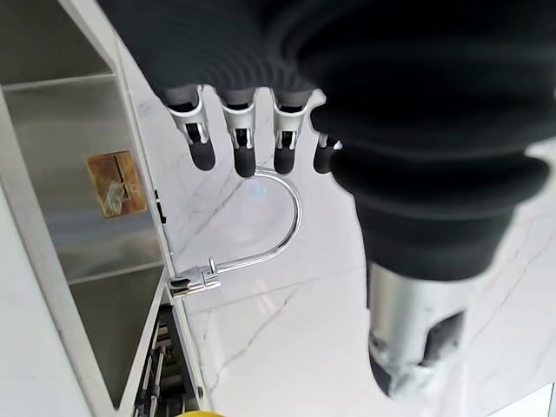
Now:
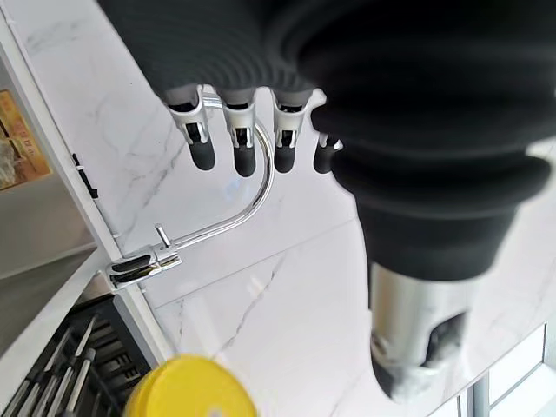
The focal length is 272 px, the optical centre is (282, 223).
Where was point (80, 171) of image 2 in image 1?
[157, 203]
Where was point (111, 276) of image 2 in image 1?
[170, 289]
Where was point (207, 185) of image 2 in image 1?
[245, 223]
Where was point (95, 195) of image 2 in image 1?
[163, 221]
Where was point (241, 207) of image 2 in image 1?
[269, 245]
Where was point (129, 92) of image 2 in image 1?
hidden
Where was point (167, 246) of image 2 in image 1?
[212, 272]
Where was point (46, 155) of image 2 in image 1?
[144, 197]
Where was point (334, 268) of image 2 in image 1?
[339, 305]
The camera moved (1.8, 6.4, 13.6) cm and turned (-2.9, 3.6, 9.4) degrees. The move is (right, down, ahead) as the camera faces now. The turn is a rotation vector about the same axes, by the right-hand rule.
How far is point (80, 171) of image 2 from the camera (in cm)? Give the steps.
Same point in image 1: (157, 203)
Lens distortion: small
With the camera's turn undone = (157, 203) rotated by (2.9, -3.6, -9.4) degrees = (132, 211)
Shift in x = 132 - 80 = 52 px
Pixels from centre = 132 - 282 = -150 px
Depth = (focal length * move right - pixels from centre * move ahead) / shift = (272 * 1.8 - (-150) * 13.6) / 52 = (489.6 - (-2040)) / 52 = 2529.6 / 52 = 48.6 cm
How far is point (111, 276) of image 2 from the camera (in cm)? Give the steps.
Same point in image 1: (170, 289)
Lens distortion: small
With the camera's turn undone = (170, 289) rotated by (2.9, -3.6, -9.4) degrees = (163, 295)
Shift in x = 163 - 111 = 52 px
Pixels from centre = 163 - 282 = -119 px
Depth = (focal length * move right - pixels from centre * move ahead) / shift = (272 * 1.8 - (-119) * 13.6) / 52 = (489.6 - (-1618.4)) / 52 = 2108 / 52 = 40.5 cm
